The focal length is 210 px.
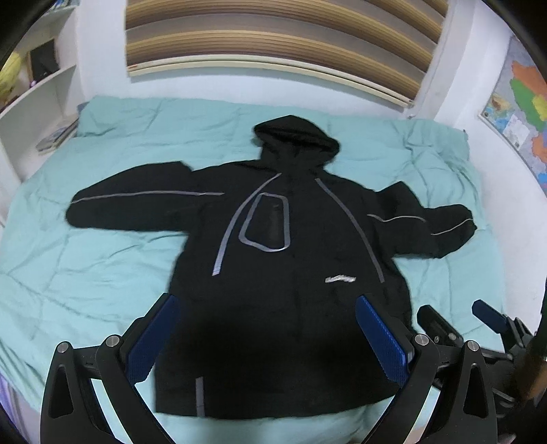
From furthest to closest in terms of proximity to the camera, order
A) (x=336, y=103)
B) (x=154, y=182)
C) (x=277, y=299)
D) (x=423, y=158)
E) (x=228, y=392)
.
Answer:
1. (x=336, y=103)
2. (x=423, y=158)
3. (x=154, y=182)
4. (x=277, y=299)
5. (x=228, y=392)

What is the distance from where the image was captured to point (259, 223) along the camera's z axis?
50.1cm

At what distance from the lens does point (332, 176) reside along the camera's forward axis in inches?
25.92

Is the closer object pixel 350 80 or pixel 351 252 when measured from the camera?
pixel 351 252

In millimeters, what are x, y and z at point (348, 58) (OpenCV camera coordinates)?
(359, -772, 673)

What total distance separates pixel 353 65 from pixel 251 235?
35.77 inches

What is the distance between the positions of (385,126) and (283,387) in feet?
3.529

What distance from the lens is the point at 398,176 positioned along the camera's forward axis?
0.699m

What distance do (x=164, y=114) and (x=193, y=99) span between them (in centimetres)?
15.1

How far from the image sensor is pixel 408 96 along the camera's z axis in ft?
2.585

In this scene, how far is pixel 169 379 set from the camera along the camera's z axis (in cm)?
24.8

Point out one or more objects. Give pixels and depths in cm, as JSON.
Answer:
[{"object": "black hooded jacket", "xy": [291, 273], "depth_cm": 43.7}, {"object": "teal-covered bed", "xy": [102, 273], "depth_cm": 36.4}]

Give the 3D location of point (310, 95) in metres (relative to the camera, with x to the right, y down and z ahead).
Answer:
(0.201, -0.644, 0.860)

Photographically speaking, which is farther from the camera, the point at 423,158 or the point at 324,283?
the point at 423,158

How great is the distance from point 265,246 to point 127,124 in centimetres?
81.6

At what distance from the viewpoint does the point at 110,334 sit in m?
0.292

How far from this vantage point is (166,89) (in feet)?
2.512

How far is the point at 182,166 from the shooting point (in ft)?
1.760
